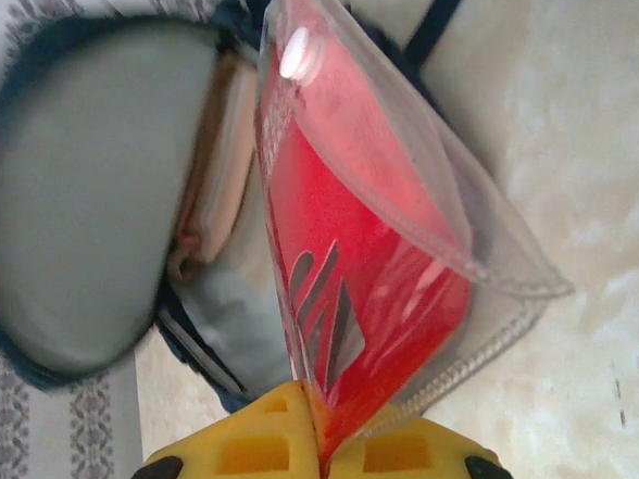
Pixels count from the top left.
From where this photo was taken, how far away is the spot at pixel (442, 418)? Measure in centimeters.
~28.5 centimeters
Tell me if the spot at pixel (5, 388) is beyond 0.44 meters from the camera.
Yes
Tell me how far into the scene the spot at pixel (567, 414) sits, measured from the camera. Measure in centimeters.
~22.6 centimeters
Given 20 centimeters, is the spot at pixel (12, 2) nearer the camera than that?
No
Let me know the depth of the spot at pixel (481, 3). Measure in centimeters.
~28.3 centimeters
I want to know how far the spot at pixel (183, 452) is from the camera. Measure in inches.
~2.5 inches
